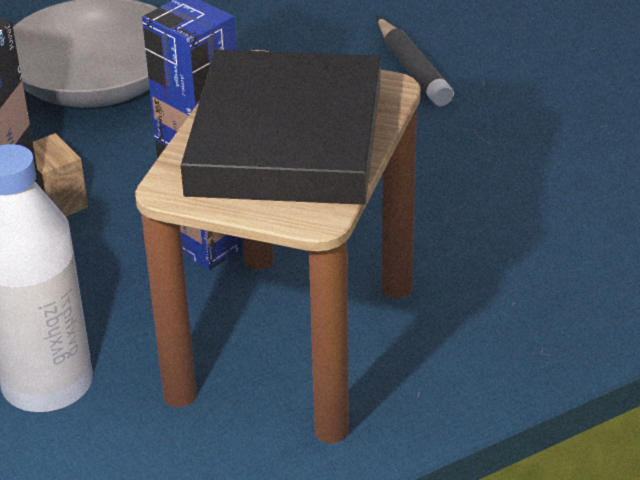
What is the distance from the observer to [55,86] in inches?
46.54

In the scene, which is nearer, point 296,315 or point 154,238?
point 154,238

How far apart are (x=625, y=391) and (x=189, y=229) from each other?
306mm

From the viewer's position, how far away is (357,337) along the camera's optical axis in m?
0.95

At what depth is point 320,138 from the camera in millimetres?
809

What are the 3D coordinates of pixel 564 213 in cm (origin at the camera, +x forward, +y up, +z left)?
(104.7, 1.9, -17.4)

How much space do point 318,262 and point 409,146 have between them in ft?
0.47

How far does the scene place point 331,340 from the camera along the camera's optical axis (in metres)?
0.83

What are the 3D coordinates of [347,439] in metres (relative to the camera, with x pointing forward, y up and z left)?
(0.880, -0.119, -0.016)

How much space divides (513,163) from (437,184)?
0.206 ft

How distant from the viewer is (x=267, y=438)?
88.2 cm

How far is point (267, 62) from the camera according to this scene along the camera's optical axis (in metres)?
0.87

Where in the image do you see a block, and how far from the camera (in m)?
(60, 174), 1.033 m

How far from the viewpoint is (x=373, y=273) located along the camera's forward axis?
100.0 centimetres

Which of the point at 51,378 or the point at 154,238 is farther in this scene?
the point at 51,378

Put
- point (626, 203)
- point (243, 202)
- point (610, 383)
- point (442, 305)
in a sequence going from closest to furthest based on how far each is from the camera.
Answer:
point (243, 202)
point (610, 383)
point (442, 305)
point (626, 203)

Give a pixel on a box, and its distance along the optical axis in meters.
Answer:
(284, 127), 0.818 meters

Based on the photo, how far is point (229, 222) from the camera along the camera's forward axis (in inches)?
31.05

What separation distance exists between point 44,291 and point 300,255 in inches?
8.78
